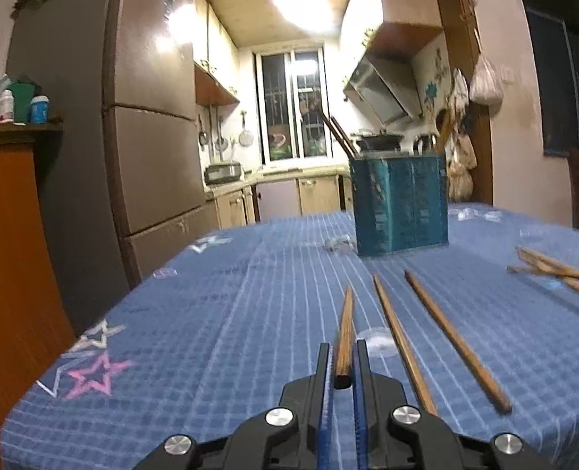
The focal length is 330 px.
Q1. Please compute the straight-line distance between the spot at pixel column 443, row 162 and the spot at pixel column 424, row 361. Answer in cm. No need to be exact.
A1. Estimated: 33 cm.

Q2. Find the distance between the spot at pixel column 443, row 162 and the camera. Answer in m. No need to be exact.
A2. The camera is 0.43 m from the spot at pixel column 443, row 162.

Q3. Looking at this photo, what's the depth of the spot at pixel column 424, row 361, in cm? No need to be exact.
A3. I'd estimate 19 cm.

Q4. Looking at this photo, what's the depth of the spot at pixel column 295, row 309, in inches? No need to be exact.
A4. Roughly 12 in from the viewpoint.

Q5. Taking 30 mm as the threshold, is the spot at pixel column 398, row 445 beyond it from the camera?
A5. yes

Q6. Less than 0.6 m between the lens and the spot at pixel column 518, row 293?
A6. yes

